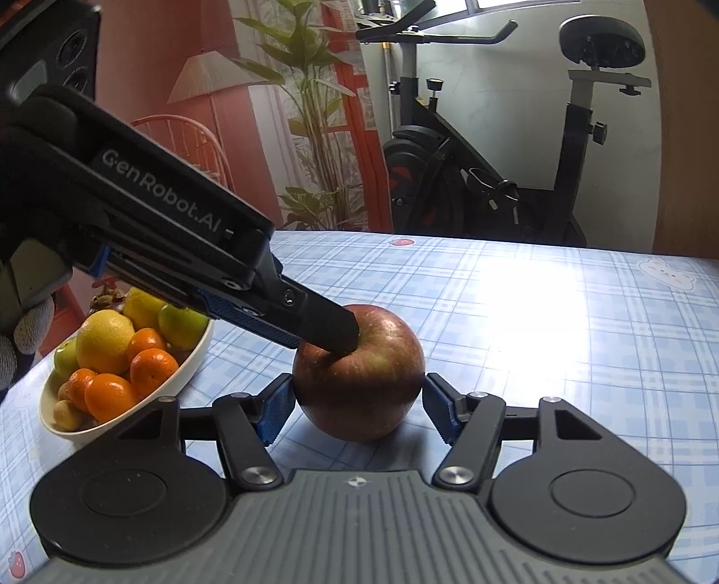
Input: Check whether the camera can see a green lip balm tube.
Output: no
Input: At which pixel can you see a green fruit, and how far away, in mm?
Output: column 182, row 326, 235 mm
Input: Quick one: depth of the plant?
Output: approximately 890 mm
Input: Check whether the camera can see a pale bowl.
Output: yes
